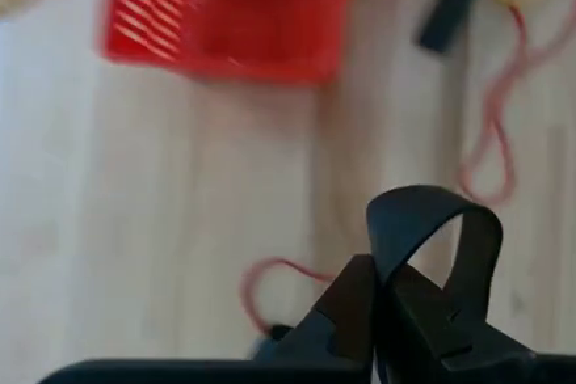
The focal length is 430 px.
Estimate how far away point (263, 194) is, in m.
0.248
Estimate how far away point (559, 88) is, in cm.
24.3
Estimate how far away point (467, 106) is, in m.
0.245
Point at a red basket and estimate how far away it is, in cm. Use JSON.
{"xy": [211, 19], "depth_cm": 25.0}
